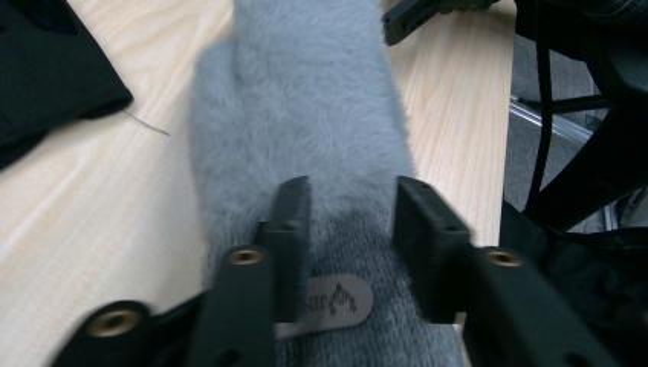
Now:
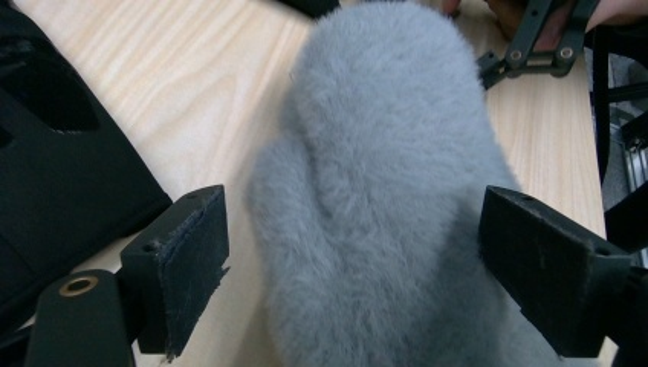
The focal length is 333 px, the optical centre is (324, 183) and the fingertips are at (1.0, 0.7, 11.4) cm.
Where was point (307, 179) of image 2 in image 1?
[230, 59]
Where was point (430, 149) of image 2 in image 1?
[319, 35]
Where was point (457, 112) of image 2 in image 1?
[348, 17]
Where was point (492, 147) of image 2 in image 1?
[373, 45]
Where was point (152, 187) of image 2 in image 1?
[116, 83]
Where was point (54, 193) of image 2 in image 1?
[35, 75]
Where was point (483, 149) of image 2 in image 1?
[364, 43]
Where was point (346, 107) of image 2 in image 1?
[262, 7]
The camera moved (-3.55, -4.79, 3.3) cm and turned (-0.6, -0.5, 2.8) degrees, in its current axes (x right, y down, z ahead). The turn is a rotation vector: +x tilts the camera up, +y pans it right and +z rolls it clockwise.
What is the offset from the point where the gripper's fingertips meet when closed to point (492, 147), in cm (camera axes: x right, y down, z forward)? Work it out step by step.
Match in image 1: (373, 45)
Lens distortion: small
Corrected for the turn = (373, 45) rotated by (0.6, 0.5, -2.8) degrees = (369, 38)
Parallax in x = 369 − 492 = -123 px
Pixels from centre = 369 − 324 = 45 px
Depth = (focal length × move right − pixels from centre × move ahead) ÷ parallax = (333 × (-3.55) − 45 × 3.3) ÷ (-123) = (-1182.15 − 148.5) ÷ (-123) = -1330.65 ÷ (-123) = 10.8 cm
Right of the camera = (x − centre x) × depth ÷ focal length = (492 − 324) × 10.8 ÷ 333 = 5.4 cm
Down from the camera = (y − centre y) × depth ÷ focal length = (147 − 183) × 10.8 ÷ 333 = -1.2 cm
From the fingertips = (right, down, depth) − fingertips = (5.4, -1.2, 10.8) − (1.0, 0.7, 11.4) = (4.4, -1.9, -0.6) cm
Would the fingertips close on that exact spot? no
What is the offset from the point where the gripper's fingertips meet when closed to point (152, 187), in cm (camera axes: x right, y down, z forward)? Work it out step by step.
Match in image 1: (116, 83)
Lens distortion: small
Corrected for the turn = (116, 83) rotated by (0.6, 0.5, -2.8) degrees = (115, 90)
Parallax in y = 90 − 187 = -97 px
Pixels from centre = 90 − 183 = -93 px
Depth = (focal length × move down − pixels from centre × move ahead) ÷ parallax = (333 × (-4.79) − (-93) × 3.3) ÷ (-97) = (-1595.07 − (-306.9)) ÷ (-97) = -1288.17 ÷ (-97) = 13.3 cm
Right of the camera = (x − centre x) × depth ÷ focal length = (152 − 324) × 13.3 ÷ 333 = -6.9 cm
Down from the camera = (y − centre y) × depth ÷ focal length = (187 − 183) × 13.3 ÷ 333 = 0.2 cm
From the fingertips = (right, down, depth) − fingertips = (-6.9, 0.2, 13.3) − (1.0, 0.7, 11.4) = (-7.9, -0.5, 1.9) cm
Would the fingertips close on that exact spot? no
